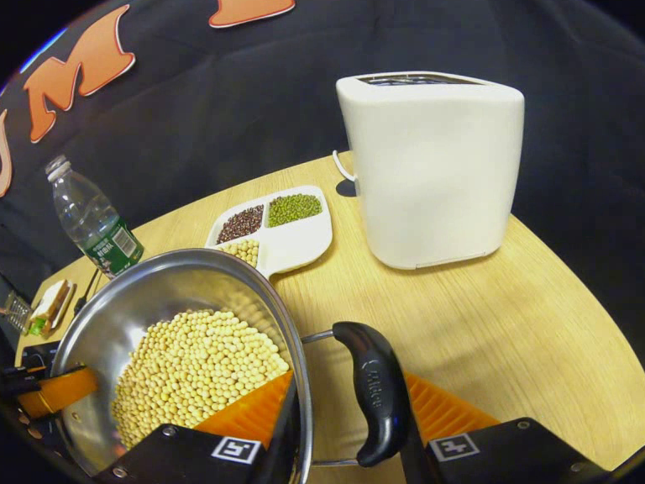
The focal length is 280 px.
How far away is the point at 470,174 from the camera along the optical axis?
5.61 inches

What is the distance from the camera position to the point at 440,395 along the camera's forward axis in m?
0.09

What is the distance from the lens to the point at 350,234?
273 millimetres

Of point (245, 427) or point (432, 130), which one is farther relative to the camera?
point (432, 130)

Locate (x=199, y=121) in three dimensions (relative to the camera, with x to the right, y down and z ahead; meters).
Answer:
(-0.236, -0.261, 0.428)

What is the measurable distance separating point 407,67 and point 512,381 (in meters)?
0.60

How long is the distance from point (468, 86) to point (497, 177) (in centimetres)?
6.8

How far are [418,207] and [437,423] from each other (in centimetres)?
13.8

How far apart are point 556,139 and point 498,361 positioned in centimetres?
53.5

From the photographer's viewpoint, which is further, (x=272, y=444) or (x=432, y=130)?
(x=432, y=130)

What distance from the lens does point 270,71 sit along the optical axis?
0.40 metres

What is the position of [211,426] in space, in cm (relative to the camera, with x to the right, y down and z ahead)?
(-4.4, 7.7, 7.3)

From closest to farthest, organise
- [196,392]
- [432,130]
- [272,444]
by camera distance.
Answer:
1. [272,444]
2. [432,130]
3. [196,392]

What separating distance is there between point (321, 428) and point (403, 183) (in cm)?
17.9

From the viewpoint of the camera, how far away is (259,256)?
265 millimetres

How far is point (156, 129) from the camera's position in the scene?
406 mm

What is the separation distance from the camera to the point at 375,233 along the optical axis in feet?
0.64

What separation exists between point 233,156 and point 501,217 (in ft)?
1.59

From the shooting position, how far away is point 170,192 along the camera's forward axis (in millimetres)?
502

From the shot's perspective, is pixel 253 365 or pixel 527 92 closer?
pixel 253 365

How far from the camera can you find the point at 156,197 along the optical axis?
1.634 feet

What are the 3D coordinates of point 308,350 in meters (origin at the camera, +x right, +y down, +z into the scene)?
(-0.011, 0.088, 0.179)

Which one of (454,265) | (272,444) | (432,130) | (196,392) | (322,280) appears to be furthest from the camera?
(322,280)
